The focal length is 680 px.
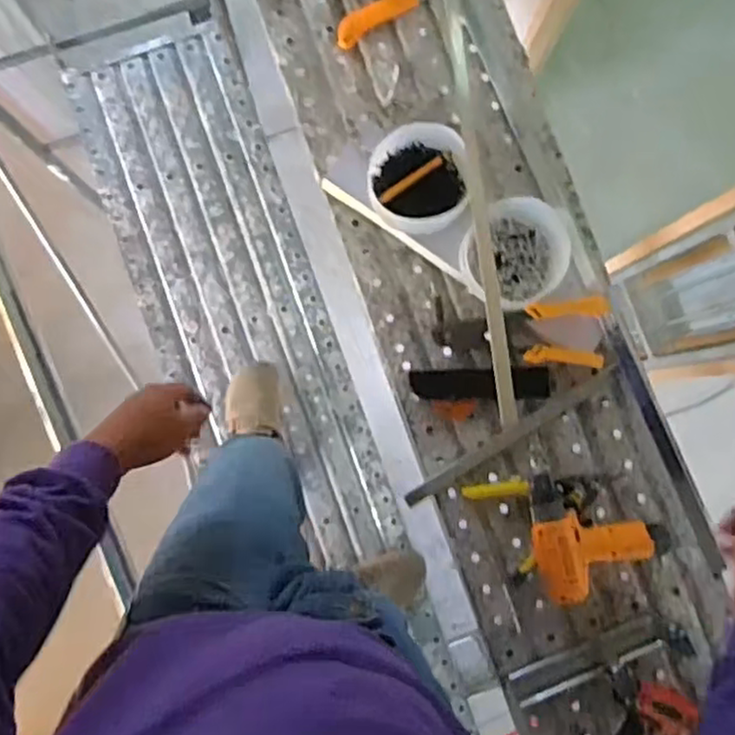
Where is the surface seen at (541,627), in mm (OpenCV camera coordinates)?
(266, 399, 1047)

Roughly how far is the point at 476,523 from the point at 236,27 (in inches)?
47.37

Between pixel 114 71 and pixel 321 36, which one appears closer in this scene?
pixel 321 36

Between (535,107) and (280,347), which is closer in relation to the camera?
(535,107)

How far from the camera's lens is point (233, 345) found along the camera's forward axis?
1.478m

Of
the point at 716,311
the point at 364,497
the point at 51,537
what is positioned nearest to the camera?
the point at 51,537

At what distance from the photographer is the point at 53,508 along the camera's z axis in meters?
0.494

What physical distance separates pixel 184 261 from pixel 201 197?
0.486 ft

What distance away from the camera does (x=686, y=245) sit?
5.704 ft

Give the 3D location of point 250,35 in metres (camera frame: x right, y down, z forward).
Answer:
(-0.264, -0.747, 1.535)

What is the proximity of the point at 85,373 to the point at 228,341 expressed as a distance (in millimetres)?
559

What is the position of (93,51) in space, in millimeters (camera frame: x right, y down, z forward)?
(-605, -697, 1506)

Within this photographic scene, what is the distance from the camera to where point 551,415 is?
1.064 meters

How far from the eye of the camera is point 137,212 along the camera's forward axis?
148.9 centimetres

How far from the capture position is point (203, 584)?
640mm

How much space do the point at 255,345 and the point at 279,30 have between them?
2.071 ft

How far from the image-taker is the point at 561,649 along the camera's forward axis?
40.95 inches

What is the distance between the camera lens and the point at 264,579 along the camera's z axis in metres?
0.644

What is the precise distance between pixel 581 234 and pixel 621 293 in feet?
3.672

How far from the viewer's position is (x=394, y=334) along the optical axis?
106.5cm

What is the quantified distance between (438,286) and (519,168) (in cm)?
22.7

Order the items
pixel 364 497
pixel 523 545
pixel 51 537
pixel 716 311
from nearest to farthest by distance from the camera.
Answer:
pixel 51 537 < pixel 523 545 < pixel 364 497 < pixel 716 311

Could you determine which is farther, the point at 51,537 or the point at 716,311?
the point at 716,311
